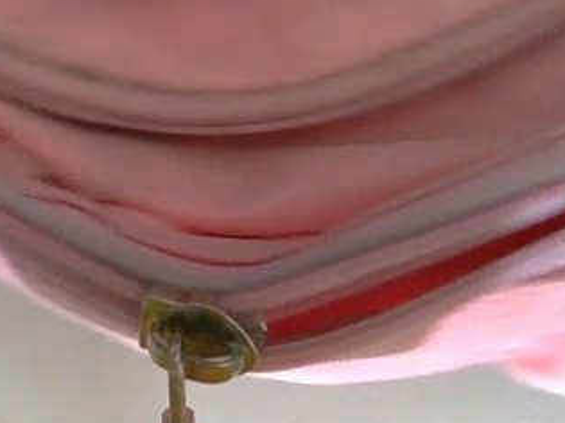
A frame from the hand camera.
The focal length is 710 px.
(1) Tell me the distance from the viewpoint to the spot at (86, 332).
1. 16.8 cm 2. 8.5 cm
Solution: 1. 16.8 cm
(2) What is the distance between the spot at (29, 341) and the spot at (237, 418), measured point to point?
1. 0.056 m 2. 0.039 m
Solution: 1. 0.056 m
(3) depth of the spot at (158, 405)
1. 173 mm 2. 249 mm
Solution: 1. 173 mm
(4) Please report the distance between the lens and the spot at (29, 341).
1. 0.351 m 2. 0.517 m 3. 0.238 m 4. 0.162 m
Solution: 4. 0.162 m
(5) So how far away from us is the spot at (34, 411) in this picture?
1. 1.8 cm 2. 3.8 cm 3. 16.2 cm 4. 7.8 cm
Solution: 3. 16.2 cm
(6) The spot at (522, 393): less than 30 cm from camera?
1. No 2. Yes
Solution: 2. Yes
